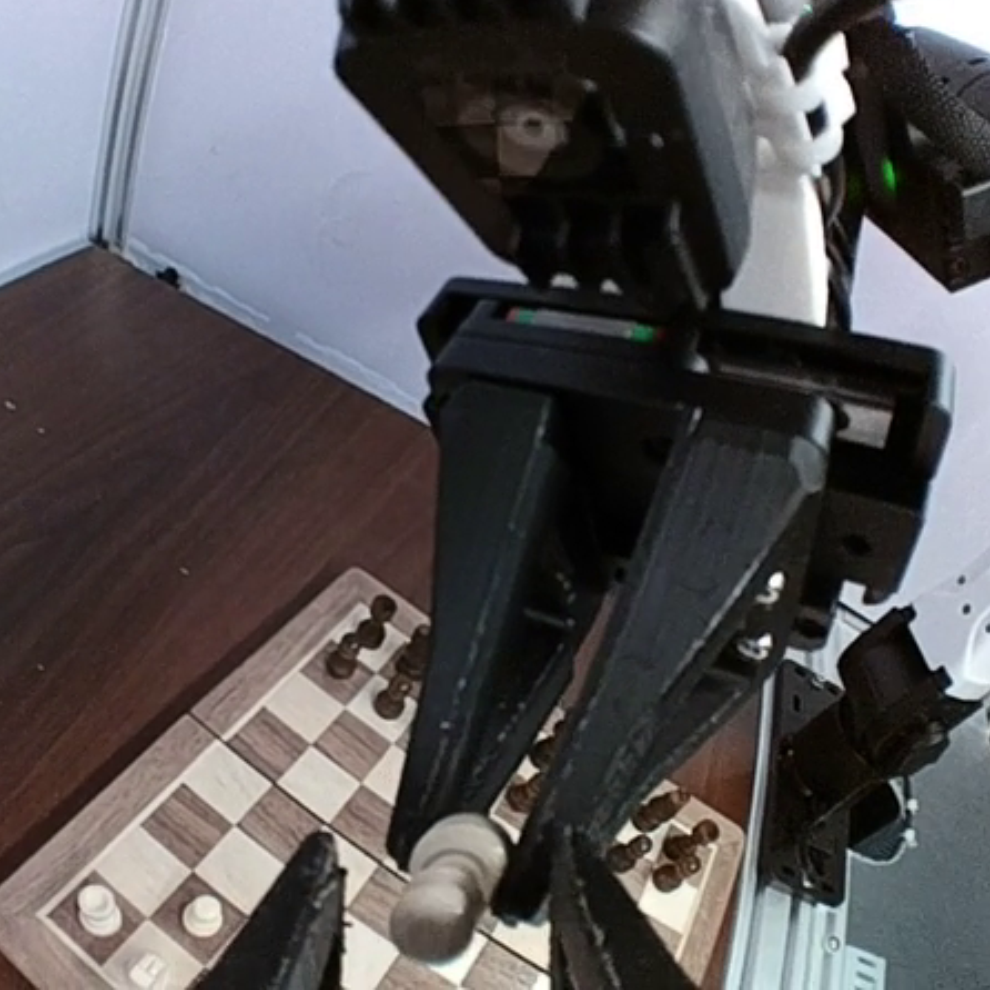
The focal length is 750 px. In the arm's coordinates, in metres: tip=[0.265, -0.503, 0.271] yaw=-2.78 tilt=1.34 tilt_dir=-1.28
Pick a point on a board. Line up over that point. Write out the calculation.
Board: at (285, 755)
Where the gripper would land: (449, 866)
Error right in the picture ≈ -0.007 m
Error up in the picture ≈ 0.140 m
Picture right, in the arm's axes = (cos(yaw), sin(yaw)) = (cos(-2.78), sin(-2.78)) = (-0.935, -0.354)
Picture up, in the arm's axes = (-sin(yaw), cos(yaw)) = (0.354, -0.935)
Move = error right · picture right + error up · picture up = -0.007 · (-0.935, -0.354) + 0.140 · (0.354, -0.935) = (0.056, -0.128) m
Target = tip + move = (0.265, -0.503) + (0.056, -0.128) = (0.321, -0.631) m
Distance to move = √(0.056² + (-0.128)²) = 0.140 m
Lined up before the move (within 0.02 m)? 0.140 ≥ 0.02, so no
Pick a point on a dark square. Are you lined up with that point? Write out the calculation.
Dark square: at (183, 824)
Where the gripper would land: (449, 866)
Error right in the picture ≈ -0.047 m
Error up in the picture ≈ 0.093 m
Picture right, in the arm's axes = (cos(yaw), sin(yaw)) = (cos(-2.78), sin(-2.78)) = (-0.935, -0.354)
Picture up, in the arm's axes = (-sin(yaw), cos(yaw)) = (0.354, -0.935)
Move = error right · picture right + error up · picture up = -0.047 · (-0.935, -0.354) + 0.093 · (0.354, -0.935) = (0.077, -0.070) m
Target = tip + move = (0.265, -0.503) + (0.077, -0.070) = (0.342, -0.573) m
Distance to move = √(0.077² + (-0.070)²) = 0.104 m
Lined up (within 0.02 m)? 0.104 ≥ 0.02, so no
